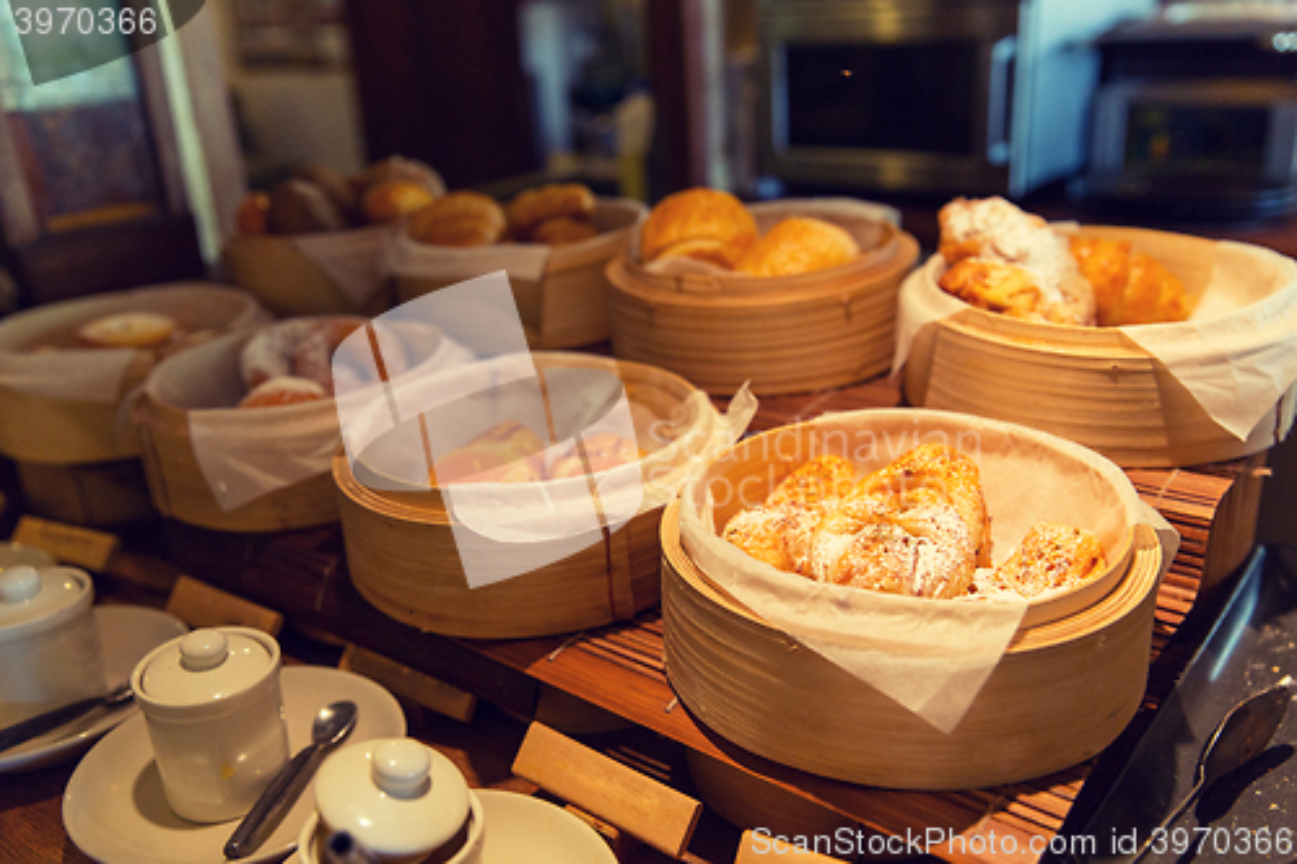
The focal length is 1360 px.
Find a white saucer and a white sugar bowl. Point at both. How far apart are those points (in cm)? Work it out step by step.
White saucer: pixel (138, 800), depth ≈ 67.3 cm
White sugar bowl: pixel (214, 720), depth ≈ 62.2 cm
Gap across the image ≈ 7.3 cm
Depth gap = 67.3 - 62.2 = 5.1 cm
Total distance = sqrt(gap across the image^2 + depth gap^2) = sqrt(7.3^2 + 5.1^2) = 8.9 cm
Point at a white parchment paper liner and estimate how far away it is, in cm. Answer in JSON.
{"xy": [924, 629], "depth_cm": 56.2}
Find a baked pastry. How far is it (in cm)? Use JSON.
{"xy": [893, 546], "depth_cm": 61.2}
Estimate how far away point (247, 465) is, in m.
0.840
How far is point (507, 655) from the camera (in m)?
0.715
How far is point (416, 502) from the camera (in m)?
0.721
